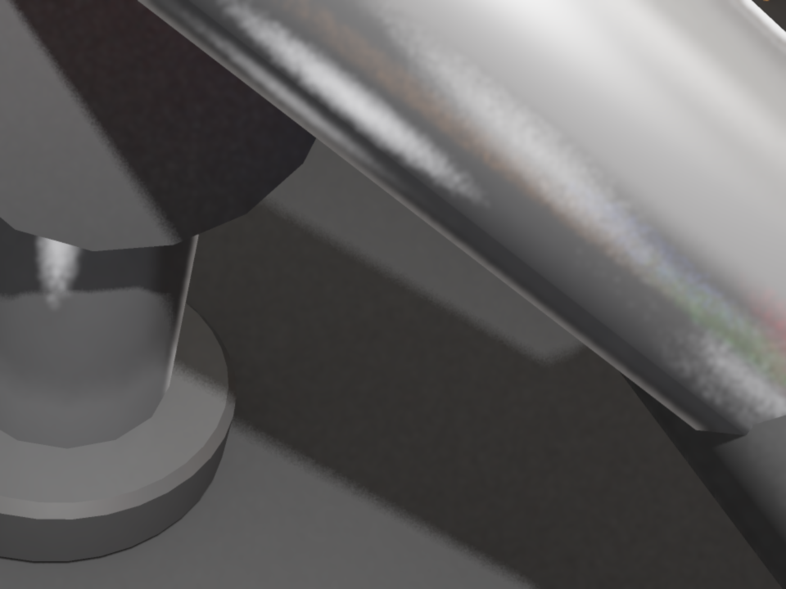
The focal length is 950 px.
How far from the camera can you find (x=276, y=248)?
1.684 feet

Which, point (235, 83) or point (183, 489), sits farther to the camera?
point (183, 489)

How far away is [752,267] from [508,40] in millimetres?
63

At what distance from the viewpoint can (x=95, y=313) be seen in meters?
0.302

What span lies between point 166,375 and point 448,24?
0.237 m

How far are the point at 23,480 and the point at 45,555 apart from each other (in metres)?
0.031

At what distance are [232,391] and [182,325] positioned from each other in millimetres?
39

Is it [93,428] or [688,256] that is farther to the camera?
[93,428]

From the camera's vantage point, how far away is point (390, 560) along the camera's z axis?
389 mm

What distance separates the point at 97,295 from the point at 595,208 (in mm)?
179

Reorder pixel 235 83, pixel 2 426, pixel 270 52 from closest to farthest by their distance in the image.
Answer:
pixel 270 52 → pixel 235 83 → pixel 2 426

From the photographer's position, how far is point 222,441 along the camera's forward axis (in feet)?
1.217

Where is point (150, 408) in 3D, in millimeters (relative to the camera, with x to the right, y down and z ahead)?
(-92, 43, 359)

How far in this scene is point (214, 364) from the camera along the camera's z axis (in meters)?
0.393

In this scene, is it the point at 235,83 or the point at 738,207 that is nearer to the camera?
the point at 738,207

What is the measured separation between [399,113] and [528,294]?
0.176ft

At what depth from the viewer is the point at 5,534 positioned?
330 mm

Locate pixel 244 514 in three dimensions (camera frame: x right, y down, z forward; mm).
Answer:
(-60, 90, 385)

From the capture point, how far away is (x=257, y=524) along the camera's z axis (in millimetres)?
384

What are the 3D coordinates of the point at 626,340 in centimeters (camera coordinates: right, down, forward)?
(4.8, 1.0, 19.5)

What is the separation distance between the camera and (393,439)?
43.7cm

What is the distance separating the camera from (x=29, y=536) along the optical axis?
33.1 centimetres

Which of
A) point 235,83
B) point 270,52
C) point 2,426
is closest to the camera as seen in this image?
point 270,52
